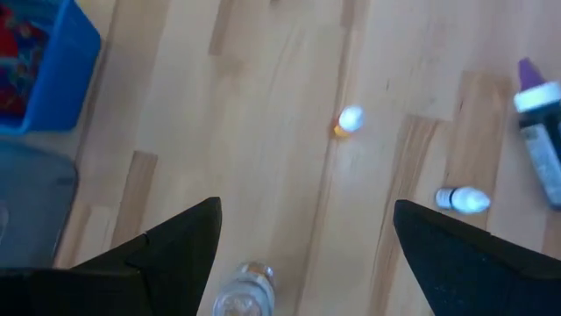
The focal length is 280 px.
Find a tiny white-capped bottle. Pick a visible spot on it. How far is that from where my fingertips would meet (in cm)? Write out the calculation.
Where the fingertips would meet: at (308, 211), depth ≈ 11.0 cm
Tiny white-capped bottle: at (351, 118), depth ≈ 20.6 cm
Ahead = object depth - fingertip depth = 20.6 - 11.0 = 9.6 cm
Right of the fingertips ≈ 4.0 cm
Down from the fingertips ≈ -5.0 cm
Distance = √(ahead² + right² + down²) = √(9.6² + 4.0² + (-5.0)²) = 11.5 cm
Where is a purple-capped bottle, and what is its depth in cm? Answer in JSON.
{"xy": [539, 132], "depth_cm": 21.3}
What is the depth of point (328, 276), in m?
0.235
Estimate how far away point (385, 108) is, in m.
0.246
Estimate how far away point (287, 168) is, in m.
0.243
